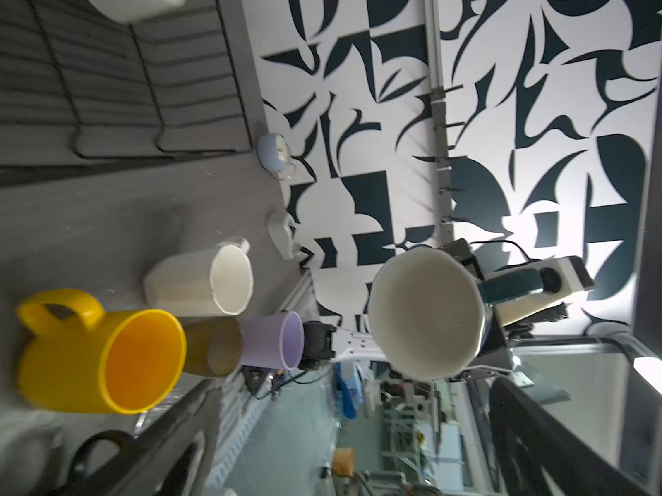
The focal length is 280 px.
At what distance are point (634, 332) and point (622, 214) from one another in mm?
330

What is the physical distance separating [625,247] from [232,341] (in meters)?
0.952

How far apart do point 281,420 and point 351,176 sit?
1.976 feet

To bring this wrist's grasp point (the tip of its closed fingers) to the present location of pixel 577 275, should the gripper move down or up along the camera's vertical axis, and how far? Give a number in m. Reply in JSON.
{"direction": "up", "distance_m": 0.026}

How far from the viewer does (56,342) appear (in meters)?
0.251

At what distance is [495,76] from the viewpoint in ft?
2.079

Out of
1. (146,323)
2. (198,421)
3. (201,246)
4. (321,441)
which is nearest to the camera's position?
(198,421)

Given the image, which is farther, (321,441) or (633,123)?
(321,441)

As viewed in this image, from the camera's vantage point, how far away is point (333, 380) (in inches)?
40.83

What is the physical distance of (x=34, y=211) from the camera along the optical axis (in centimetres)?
27.8

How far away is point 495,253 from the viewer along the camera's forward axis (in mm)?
753

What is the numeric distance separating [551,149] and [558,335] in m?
0.505

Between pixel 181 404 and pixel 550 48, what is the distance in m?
0.891

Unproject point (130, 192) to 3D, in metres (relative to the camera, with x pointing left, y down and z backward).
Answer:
(0.249, -0.066, -0.366)

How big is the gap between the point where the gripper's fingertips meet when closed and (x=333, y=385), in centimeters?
101.9

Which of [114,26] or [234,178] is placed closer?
[114,26]

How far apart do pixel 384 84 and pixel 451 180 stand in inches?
11.61

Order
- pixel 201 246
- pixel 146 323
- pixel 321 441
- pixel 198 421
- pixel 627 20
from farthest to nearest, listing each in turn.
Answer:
pixel 321 441
pixel 627 20
pixel 201 246
pixel 146 323
pixel 198 421

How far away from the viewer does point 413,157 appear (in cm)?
73.2

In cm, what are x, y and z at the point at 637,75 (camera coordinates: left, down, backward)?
(-70.1, -36.9, -56.1)

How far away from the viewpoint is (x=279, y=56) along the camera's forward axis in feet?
2.432

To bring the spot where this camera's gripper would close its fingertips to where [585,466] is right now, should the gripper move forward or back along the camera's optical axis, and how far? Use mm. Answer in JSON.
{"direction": "back", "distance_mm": 45}

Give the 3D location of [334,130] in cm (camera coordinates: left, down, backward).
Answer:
(-1.4, -30.8, -76.4)

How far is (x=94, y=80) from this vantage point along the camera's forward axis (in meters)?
0.333

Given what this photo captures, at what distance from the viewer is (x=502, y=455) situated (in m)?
0.078

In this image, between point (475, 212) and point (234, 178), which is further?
point (475, 212)

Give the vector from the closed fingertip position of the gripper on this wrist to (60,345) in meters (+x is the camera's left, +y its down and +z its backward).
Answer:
(0.227, 0.027, -0.153)
